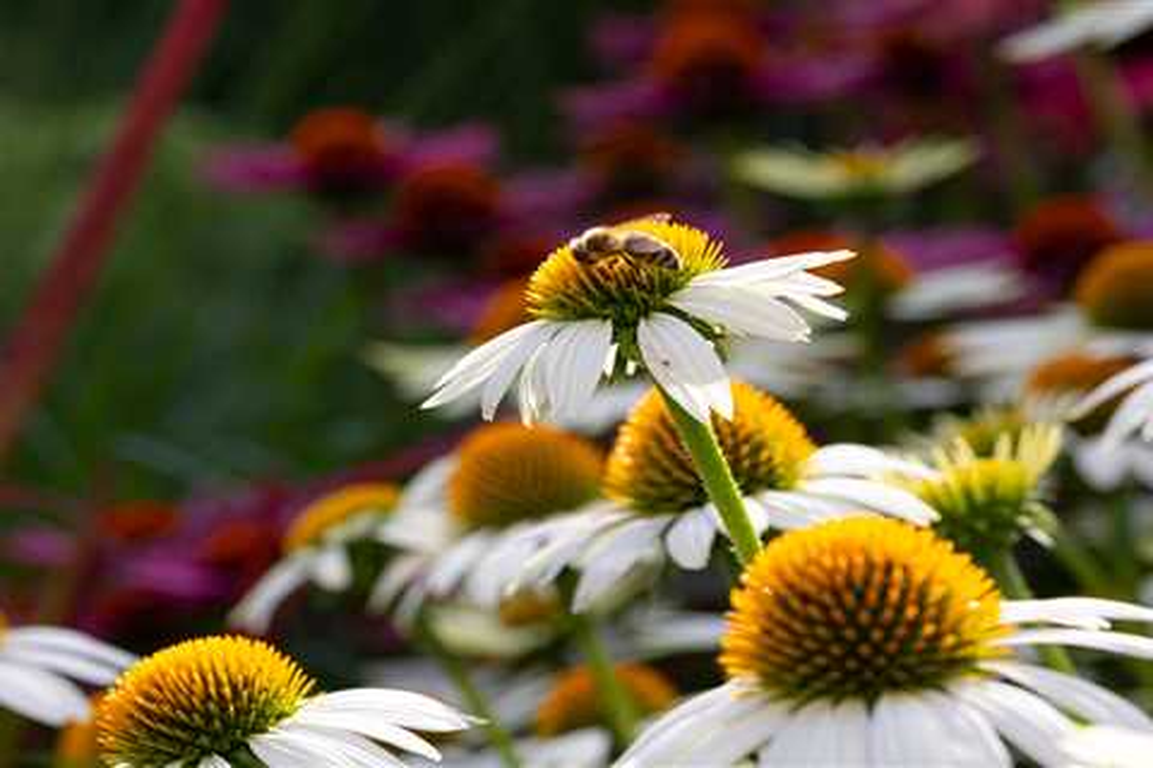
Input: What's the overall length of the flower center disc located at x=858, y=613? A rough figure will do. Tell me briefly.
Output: 3 centimeters or so.
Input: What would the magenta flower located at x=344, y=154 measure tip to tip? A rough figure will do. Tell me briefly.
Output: around 8 centimeters
